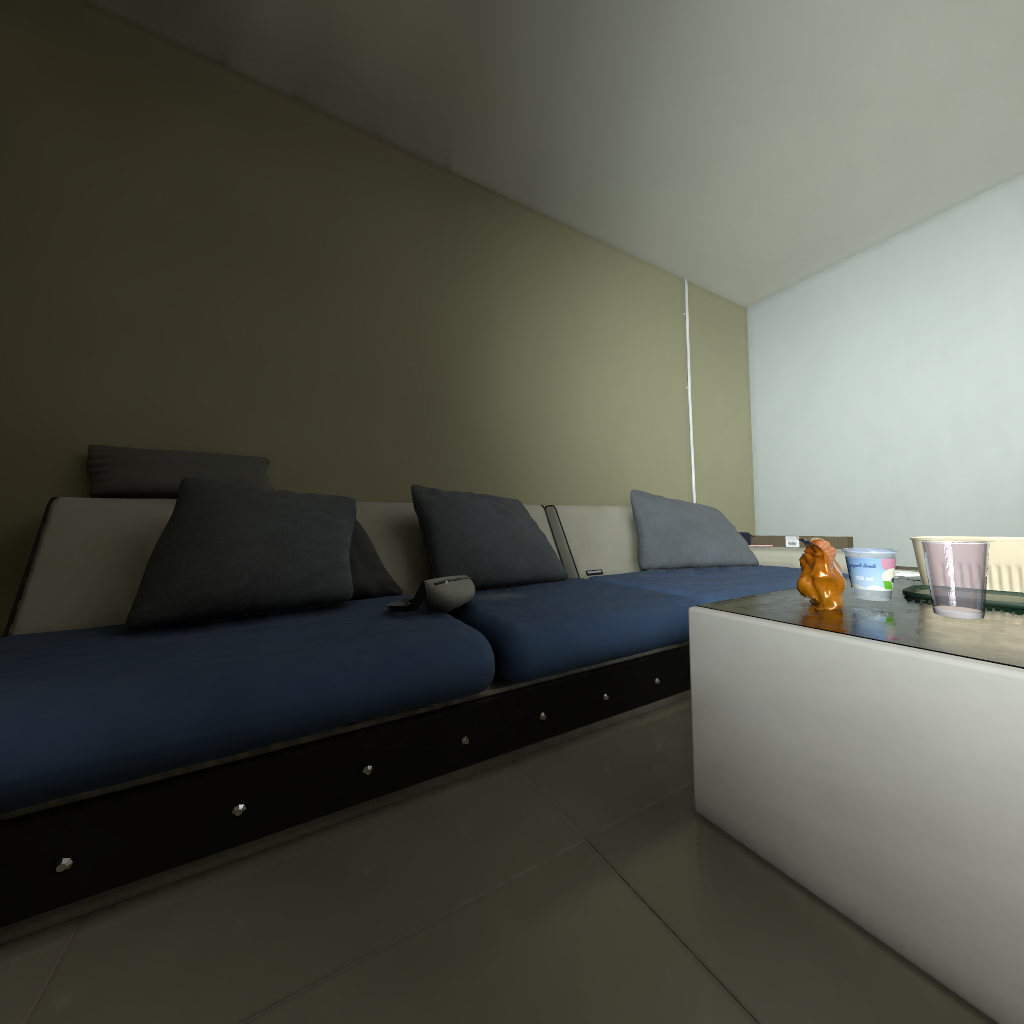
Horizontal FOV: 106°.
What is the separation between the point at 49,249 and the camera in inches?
53.74

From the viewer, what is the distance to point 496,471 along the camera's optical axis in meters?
2.21

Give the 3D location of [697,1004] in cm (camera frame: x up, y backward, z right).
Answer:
(-63.9, -50.0, 24.1)

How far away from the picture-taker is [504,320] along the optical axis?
7.464ft

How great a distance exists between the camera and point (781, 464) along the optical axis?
130.02 inches

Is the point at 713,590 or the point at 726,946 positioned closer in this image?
the point at 726,946

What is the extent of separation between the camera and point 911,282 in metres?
2.61

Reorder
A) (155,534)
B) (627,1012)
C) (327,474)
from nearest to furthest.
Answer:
(627,1012)
(155,534)
(327,474)

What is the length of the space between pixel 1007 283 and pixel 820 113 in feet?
5.17

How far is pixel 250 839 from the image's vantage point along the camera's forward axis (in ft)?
2.37

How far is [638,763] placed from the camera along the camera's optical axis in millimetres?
1005

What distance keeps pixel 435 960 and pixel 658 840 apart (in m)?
0.45

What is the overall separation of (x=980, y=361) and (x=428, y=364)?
3.31m

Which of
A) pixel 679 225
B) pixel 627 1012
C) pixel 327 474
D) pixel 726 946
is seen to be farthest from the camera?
pixel 679 225

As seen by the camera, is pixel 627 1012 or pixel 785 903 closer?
pixel 627 1012

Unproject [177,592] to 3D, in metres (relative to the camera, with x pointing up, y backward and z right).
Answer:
(-0.206, -0.984, -0.854)

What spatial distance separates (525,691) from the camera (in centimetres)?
102.5

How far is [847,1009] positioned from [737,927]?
0.427 ft

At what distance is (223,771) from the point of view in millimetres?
706

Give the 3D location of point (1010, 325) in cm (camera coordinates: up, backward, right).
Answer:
(108.8, -224.8, 290.8)

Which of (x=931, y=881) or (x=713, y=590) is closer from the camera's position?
(x=931, y=881)

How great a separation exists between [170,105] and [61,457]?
1.47 metres

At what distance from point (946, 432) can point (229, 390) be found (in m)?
4.05
